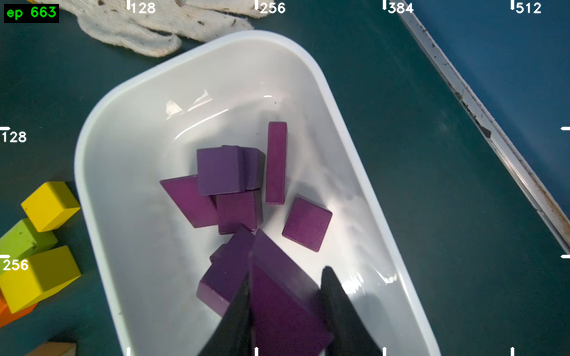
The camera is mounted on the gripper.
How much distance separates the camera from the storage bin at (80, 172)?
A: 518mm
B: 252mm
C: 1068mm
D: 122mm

D: 122mm

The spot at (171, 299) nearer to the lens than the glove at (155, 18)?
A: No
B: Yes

B: Yes

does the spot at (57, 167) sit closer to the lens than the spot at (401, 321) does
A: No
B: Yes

A: No

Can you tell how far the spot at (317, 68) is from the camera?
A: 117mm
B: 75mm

A: 117mm

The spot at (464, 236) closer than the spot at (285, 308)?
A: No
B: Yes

A: No

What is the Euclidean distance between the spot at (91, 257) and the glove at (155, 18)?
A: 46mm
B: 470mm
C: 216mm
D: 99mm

C: 216mm

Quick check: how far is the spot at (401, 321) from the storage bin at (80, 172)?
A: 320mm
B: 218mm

B: 218mm

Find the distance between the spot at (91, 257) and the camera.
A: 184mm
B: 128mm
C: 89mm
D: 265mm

A: 184mm

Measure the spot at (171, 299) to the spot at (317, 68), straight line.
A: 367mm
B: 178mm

B: 178mm

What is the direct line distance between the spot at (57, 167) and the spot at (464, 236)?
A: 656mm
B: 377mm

B: 377mm

